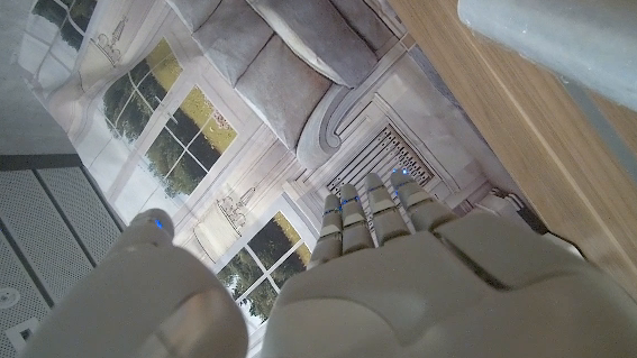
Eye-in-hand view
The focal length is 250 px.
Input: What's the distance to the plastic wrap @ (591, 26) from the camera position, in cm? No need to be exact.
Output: 15 cm.
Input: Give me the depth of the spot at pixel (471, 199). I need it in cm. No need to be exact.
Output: 52 cm.
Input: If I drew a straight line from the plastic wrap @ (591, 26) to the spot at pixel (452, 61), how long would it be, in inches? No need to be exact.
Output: 11 in.
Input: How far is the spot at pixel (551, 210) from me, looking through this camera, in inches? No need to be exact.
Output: 17 in.
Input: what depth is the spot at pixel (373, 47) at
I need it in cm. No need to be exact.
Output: 52 cm.
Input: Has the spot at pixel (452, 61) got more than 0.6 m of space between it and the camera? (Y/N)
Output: N.
